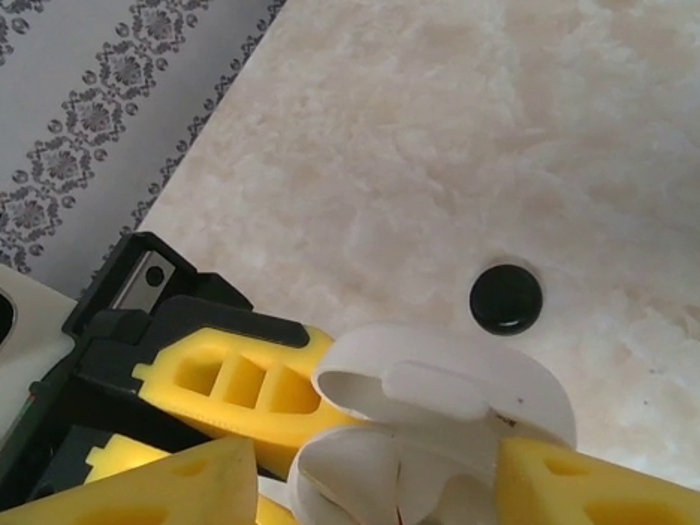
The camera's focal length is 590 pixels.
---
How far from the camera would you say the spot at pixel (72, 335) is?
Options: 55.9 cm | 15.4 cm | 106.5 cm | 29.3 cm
15.4 cm
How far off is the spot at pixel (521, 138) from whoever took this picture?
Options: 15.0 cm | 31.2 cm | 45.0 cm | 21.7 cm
45.0 cm
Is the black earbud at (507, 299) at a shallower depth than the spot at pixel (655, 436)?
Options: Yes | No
No
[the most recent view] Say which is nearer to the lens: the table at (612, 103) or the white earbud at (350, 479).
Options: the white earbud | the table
the white earbud
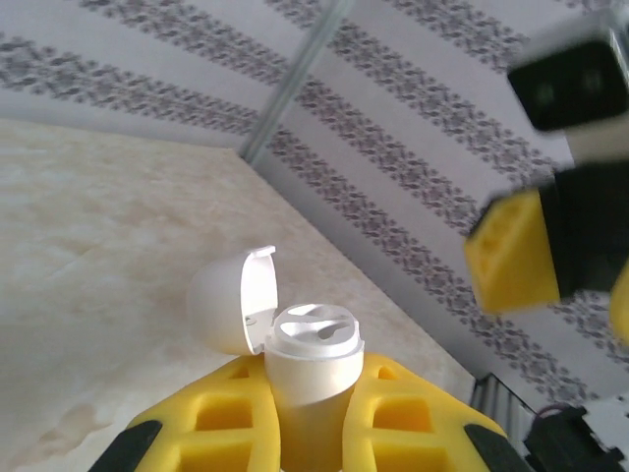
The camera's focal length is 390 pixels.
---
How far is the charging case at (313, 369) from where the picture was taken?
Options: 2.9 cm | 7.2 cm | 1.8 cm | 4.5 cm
7.2 cm
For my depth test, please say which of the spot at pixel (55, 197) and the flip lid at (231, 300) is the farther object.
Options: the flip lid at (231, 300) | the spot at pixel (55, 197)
the spot at pixel (55, 197)
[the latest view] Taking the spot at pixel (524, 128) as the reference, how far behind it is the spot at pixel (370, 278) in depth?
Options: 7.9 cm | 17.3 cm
17.3 cm
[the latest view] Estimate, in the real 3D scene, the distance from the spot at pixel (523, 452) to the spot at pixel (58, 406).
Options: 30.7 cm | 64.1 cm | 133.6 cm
64.1 cm
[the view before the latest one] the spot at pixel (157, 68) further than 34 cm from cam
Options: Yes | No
Yes
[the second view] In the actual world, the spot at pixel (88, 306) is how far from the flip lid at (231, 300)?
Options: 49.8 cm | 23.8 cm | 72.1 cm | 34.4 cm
34.4 cm
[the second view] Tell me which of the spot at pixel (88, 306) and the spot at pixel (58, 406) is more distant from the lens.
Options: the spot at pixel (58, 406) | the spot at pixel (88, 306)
the spot at pixel (88, 306)
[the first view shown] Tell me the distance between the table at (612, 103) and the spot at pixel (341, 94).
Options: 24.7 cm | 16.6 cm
24.7 cm
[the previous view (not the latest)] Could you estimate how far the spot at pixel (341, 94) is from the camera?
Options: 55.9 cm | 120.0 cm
55.9 cm
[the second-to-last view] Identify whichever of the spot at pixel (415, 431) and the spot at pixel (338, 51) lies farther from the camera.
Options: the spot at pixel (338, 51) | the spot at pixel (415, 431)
the spot at pixel (338, 51)
